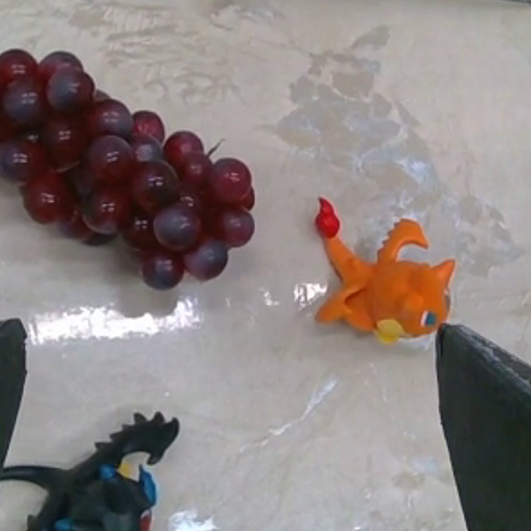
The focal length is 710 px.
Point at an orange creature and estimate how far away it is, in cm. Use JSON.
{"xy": [392, 298], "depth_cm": 34.0}
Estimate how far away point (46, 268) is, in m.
0.336
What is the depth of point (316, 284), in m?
0.383
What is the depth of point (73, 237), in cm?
34.2
